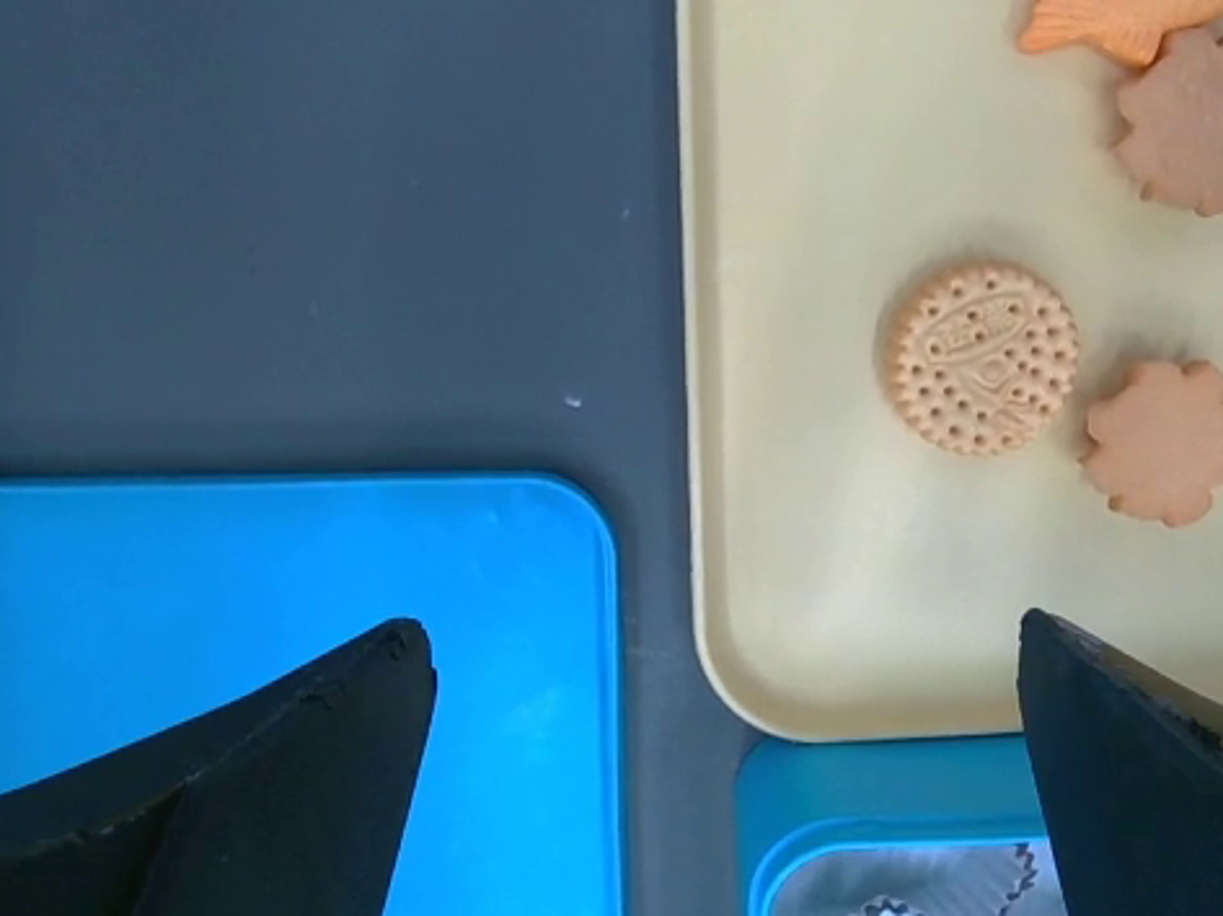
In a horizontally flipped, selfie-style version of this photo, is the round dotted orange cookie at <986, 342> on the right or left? left
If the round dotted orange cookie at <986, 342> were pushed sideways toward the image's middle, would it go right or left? left
